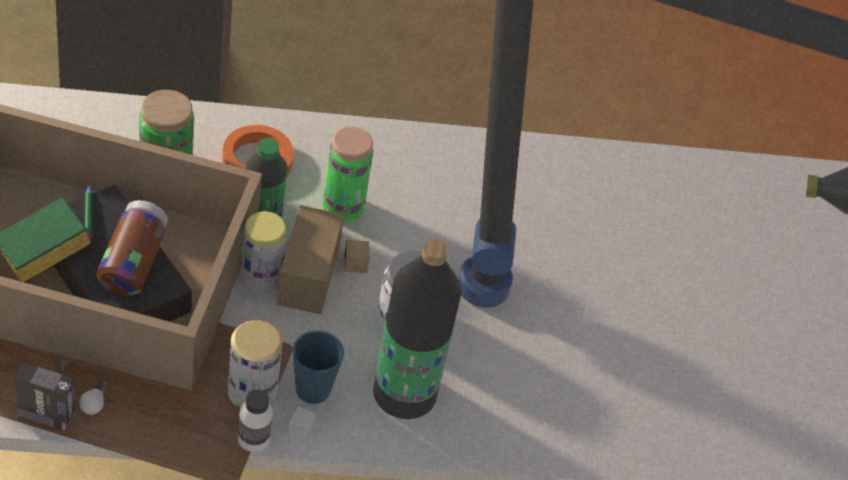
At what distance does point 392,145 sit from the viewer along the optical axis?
261.6cm

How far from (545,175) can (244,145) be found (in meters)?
0.462

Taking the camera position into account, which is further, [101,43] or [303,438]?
[101,43]

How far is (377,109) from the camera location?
155.86 inches

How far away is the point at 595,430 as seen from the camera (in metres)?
2.326

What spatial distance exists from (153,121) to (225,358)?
361 millimetres

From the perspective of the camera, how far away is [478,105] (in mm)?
4010

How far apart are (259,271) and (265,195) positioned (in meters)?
0.127

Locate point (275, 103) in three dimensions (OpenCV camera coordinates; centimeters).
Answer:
(-34.2, -31.5, 392.9)

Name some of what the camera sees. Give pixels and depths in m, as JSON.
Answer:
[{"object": "cup", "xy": [316, 365], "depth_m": 2.306}, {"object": "box", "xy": [45, 396], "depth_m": 2.169}]

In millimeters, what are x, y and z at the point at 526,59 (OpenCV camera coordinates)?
(126, -222, 2100)

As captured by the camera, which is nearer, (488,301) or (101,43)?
(488,301)

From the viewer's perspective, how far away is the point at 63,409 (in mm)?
2179

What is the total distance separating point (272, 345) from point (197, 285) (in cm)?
24.2

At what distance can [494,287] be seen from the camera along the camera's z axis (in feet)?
7.934

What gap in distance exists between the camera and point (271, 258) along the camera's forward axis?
2.344 meters

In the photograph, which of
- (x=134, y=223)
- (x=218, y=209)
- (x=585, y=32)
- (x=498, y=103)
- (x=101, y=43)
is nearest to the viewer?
(x=498, y=103)

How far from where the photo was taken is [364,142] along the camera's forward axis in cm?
241.0
